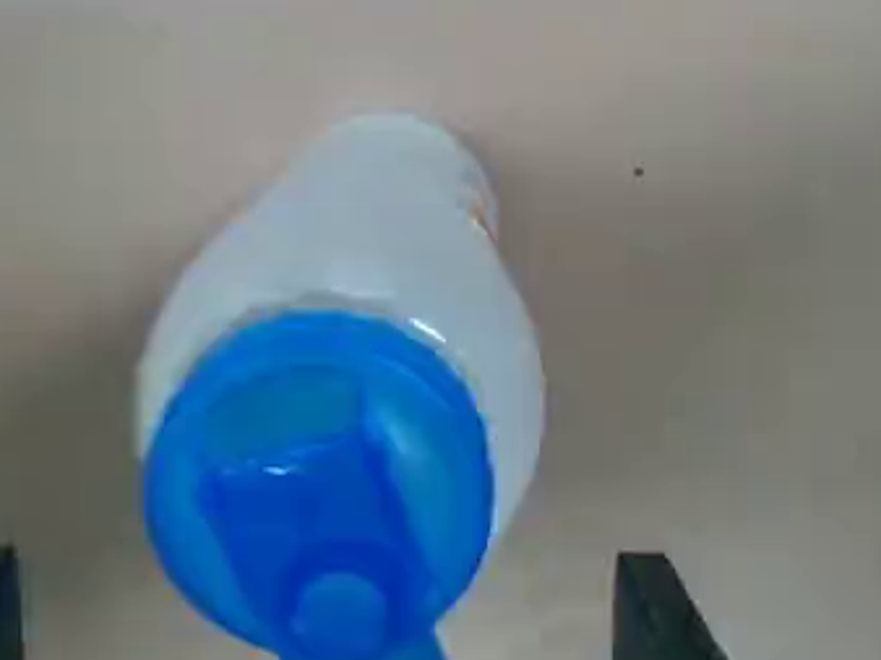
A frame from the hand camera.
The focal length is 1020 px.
The estimated width of the blue cap is 61 millimeters.
The camera's distance to the blue cap comes out to 168 millimeters.
The image puts the bottle at <340, 392> at a depth of 174 millimeters.
